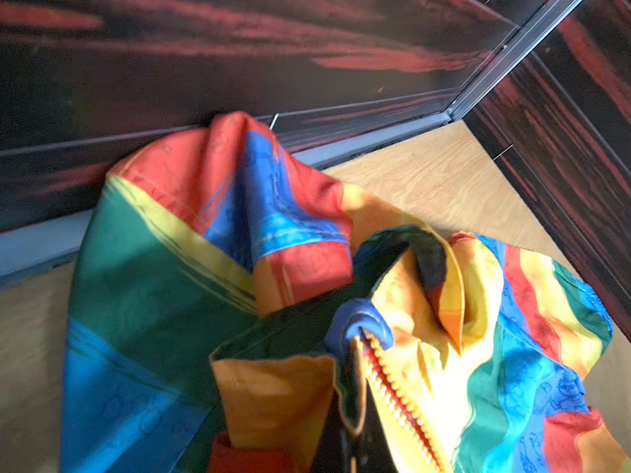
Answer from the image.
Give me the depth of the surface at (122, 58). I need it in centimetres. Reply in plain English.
From the lens, the surface at (122, 58) is about 11.0 centimetres away.
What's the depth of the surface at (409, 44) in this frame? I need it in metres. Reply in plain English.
The surface at (409, 44) appears at a camera distance of 0.233 metres.
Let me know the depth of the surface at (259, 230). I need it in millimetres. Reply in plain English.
The range from the camera to the surface at (259, 230) is 144 millimetres.
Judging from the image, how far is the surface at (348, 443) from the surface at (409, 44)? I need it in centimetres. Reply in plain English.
The estimated distance from the surface at (409, 44) to the surface at (348, 443) is 28.0 centimetres.
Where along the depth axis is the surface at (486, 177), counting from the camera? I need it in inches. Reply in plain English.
Looking through the camera, the surface at (486, 177) is about 18.2 inches away.
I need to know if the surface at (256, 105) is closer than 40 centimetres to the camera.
Yes
